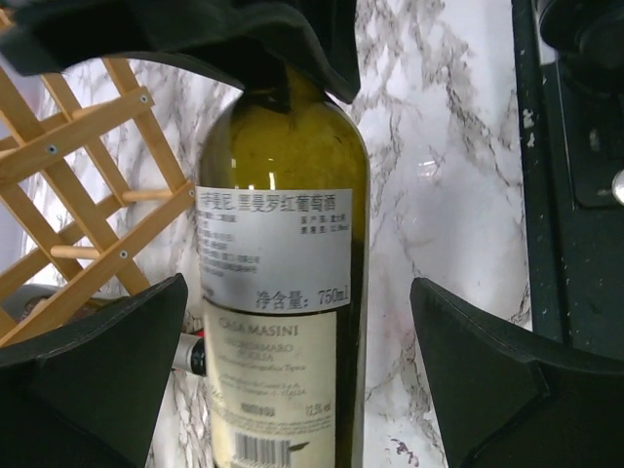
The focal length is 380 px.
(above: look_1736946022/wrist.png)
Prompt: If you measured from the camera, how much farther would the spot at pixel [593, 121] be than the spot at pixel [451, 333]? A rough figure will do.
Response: 0.15 metres

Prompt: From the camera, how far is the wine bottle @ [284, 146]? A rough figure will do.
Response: 0.14 metres

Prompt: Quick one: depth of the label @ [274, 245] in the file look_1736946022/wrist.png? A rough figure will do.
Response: 0.14 metres

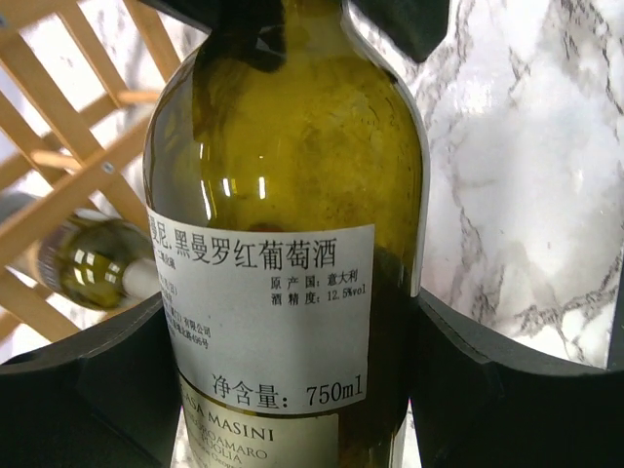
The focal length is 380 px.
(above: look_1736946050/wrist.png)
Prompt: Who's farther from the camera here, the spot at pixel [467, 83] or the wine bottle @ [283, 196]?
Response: the spot at pixel [467, 83]

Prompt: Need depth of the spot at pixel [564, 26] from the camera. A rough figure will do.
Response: 0.21 metres

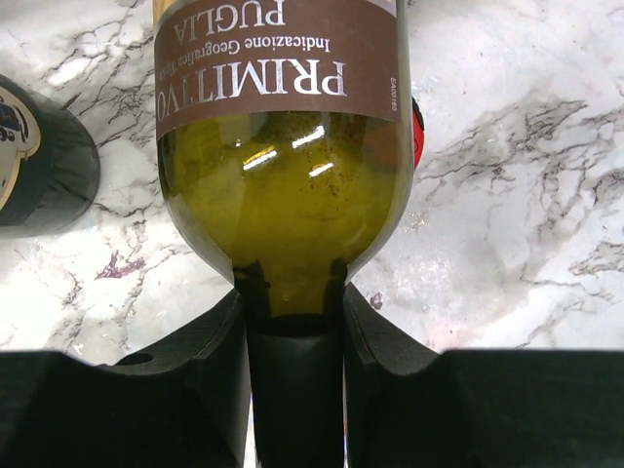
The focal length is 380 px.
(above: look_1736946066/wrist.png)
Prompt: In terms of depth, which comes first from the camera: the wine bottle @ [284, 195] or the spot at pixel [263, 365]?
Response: the wine bottle @ [284, 195]

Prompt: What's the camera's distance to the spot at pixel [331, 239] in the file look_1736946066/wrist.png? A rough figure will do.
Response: 0.09 metres

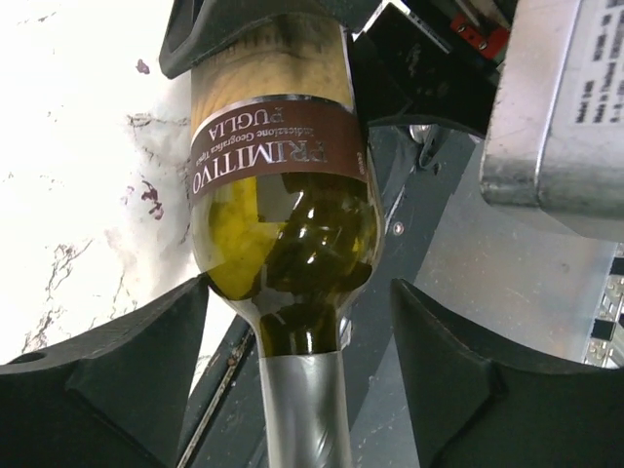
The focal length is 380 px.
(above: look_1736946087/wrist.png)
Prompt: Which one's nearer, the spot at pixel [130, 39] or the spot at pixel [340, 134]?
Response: the spot at pixel [340, 134]

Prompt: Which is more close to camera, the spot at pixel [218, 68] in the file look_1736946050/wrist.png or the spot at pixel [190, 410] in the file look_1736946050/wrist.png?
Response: the spot at pixel [218, 68] in the file look_1736946050/wrist.png

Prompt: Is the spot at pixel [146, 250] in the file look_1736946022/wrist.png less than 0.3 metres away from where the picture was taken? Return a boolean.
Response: false

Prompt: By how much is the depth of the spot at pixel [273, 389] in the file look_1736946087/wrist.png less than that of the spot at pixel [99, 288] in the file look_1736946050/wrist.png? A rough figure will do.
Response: 0.16 metres

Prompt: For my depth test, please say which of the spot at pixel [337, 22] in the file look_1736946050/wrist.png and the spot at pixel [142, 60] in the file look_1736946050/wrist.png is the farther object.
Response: the spot at pixel [142, 60] in the file look_1736946050/wrist.png

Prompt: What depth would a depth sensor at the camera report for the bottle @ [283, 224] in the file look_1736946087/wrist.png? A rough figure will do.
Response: 0.12 metres

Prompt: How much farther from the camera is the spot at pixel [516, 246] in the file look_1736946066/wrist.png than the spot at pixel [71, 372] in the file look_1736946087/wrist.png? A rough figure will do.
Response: 0.16 metres

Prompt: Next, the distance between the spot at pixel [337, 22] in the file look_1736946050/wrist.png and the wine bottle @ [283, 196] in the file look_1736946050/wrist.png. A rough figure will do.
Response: 0.04 metres

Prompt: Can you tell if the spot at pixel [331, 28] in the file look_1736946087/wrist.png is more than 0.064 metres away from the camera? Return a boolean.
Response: true

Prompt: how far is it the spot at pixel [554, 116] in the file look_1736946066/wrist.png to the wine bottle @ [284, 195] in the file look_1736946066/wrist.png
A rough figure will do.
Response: 0.21 metres

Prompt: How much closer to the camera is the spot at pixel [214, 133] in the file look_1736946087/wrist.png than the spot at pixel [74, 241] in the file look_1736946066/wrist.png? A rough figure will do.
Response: 0.08 metres

